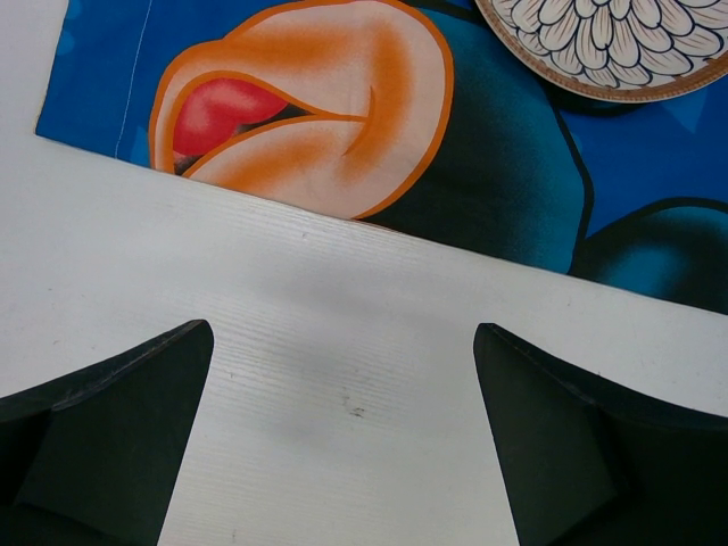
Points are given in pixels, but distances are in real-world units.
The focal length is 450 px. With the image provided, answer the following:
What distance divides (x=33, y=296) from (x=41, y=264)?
0.021m

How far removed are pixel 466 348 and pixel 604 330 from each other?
0.094 m

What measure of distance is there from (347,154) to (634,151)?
18.2 centimetres

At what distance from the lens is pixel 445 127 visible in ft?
0.889

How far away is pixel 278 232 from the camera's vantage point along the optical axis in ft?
0.915

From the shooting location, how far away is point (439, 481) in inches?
11.74

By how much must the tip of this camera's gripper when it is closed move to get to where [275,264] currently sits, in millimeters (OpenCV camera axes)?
(-47, -27, 131)

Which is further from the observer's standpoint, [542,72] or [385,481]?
[385,481]

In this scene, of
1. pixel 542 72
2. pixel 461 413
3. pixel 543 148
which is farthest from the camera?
pixel 461 413

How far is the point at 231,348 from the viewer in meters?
0.284

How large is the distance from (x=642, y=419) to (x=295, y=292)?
0.231 m

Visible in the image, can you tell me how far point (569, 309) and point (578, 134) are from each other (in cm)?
11.2

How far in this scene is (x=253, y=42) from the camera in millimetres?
263

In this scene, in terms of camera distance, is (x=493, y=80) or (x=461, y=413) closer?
(x=493, y=80)

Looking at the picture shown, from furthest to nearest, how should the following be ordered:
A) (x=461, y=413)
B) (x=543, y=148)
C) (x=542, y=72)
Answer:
(x=461, y=413) → (x=543, y=148) → (x=542, y=72)

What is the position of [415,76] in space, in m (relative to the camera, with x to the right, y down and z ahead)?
(0.034, -0.123, 0.266)

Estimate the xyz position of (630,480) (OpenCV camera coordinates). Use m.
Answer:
(0.040, 0.029, 0.064)

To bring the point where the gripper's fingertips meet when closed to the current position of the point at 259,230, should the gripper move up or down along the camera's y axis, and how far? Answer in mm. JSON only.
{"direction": "up", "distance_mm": 48}

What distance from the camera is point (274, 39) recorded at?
26.3 centimetres

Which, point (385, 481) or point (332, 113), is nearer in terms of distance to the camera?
point (332, 113)

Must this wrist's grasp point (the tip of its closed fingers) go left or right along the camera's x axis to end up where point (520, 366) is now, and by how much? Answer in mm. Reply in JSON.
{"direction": "right", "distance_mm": 45}

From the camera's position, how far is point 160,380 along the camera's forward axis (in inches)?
4.46

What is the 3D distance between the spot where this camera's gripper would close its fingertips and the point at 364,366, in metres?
0.145

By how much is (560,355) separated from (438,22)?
0.737 ft

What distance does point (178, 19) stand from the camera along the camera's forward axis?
262 mm

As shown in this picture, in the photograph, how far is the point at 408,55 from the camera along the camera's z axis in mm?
265

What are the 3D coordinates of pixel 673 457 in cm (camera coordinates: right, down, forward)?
(4.0, 2.2, 5.5)
